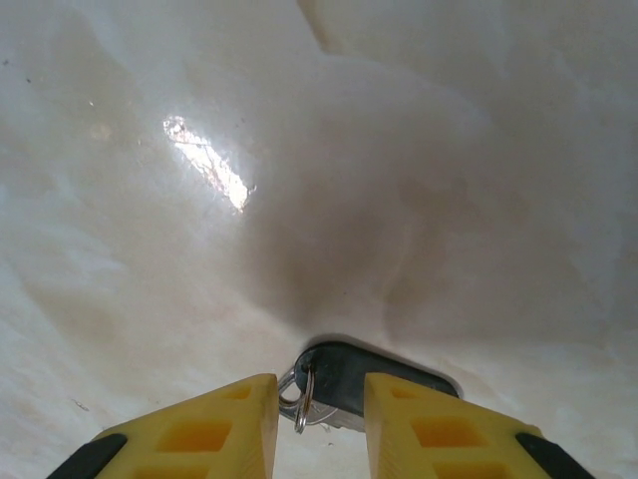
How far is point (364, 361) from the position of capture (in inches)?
4.16

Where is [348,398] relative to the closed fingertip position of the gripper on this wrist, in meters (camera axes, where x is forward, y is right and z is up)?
(0.018, 0.008, -0.009)

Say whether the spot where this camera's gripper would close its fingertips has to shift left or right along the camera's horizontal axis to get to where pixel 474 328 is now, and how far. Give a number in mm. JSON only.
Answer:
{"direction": "right", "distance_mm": 38}

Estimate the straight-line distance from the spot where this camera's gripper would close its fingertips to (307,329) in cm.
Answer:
1.7

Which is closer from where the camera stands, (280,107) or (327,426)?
(280,107)

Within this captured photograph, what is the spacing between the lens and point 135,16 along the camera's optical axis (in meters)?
0.069

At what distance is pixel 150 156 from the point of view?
0.273 feet

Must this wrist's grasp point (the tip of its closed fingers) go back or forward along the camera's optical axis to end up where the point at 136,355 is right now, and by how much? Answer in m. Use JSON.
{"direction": "forward", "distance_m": 0.025}

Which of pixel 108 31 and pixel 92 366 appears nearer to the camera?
pixel 108 31

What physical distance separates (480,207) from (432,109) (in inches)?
0.91

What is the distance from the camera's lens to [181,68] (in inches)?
2.88

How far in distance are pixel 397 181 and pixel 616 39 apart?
0.042 meters

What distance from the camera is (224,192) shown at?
3.38 inches

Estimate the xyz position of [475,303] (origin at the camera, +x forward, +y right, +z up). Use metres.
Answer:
(0.094, 0.037, -0.014)

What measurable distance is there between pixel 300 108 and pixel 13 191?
0.073m

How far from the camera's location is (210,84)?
0.243 feet

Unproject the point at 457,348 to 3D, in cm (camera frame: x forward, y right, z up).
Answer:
(10.2, 3.6, -2.7)

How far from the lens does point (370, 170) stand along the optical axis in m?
0.079

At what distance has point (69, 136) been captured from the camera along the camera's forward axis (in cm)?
8.3

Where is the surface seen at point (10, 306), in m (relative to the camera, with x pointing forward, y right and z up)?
(0.114, -0.091, -0.019)

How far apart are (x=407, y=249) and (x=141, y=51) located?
6.7 centimetres

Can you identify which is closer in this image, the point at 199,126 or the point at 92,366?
the point at 199,126

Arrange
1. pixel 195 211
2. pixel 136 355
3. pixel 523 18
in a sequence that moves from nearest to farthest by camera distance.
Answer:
1. pixel 523 18
2. pixel 195 211
3. pixel 136 355

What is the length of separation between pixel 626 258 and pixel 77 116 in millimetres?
120

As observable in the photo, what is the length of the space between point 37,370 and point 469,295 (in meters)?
0.137

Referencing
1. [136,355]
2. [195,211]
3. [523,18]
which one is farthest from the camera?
[136,355]

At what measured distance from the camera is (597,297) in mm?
89
